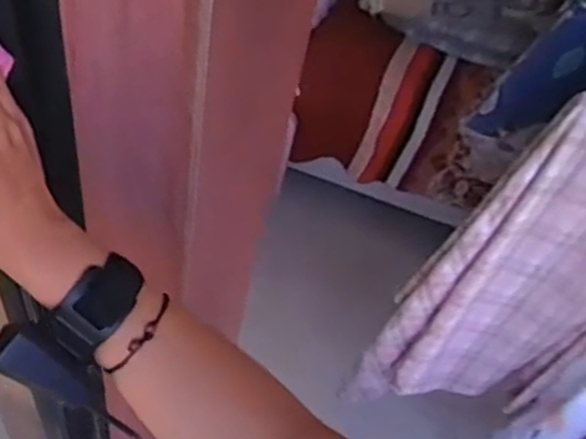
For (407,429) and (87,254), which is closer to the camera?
(87,254)

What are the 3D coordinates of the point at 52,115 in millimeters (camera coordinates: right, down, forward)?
(-148, -65, 456)

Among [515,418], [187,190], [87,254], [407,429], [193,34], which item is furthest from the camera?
[407,429]

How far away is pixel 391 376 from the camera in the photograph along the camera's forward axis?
215.4cm

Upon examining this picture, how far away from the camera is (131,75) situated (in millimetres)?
420

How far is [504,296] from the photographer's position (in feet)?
6.023

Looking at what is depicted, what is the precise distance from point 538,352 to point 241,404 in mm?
1596

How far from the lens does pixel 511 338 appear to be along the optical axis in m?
1.943

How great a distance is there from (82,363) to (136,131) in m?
0.147

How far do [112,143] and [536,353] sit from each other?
1.665 m

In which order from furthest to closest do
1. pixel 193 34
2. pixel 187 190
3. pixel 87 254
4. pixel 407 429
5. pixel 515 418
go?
pixel 407 429, pixel 515 418, pixel 187 190, pixel 87 254, pixel 193 34

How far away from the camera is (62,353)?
0.440 metres

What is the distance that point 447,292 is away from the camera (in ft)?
5.996

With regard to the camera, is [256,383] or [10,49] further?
[256,383]

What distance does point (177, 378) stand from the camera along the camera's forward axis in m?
0.467

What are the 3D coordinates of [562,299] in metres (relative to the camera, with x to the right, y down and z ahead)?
(0.569, 0.177, 1.795)

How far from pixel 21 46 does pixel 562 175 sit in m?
1.416

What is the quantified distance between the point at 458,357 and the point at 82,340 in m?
1.697

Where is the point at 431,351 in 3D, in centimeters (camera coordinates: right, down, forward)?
(34.1, 33.9, 203.6)

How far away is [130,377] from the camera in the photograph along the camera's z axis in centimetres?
46.2

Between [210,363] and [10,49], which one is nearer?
[10,49]

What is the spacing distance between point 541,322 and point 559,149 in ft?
1.439

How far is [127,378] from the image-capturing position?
1.515 ft
